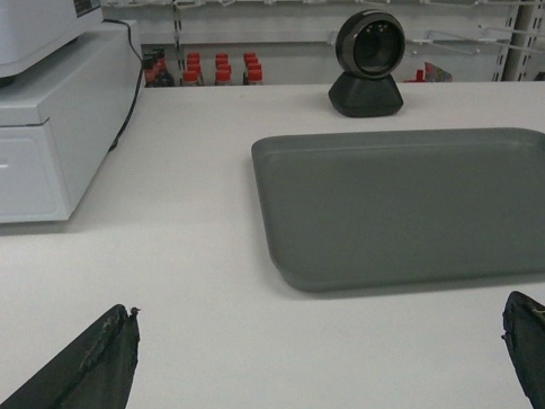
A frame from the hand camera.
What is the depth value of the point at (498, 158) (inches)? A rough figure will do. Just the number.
20

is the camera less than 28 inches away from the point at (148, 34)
No

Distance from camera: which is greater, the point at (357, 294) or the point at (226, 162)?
point at (226, 162)

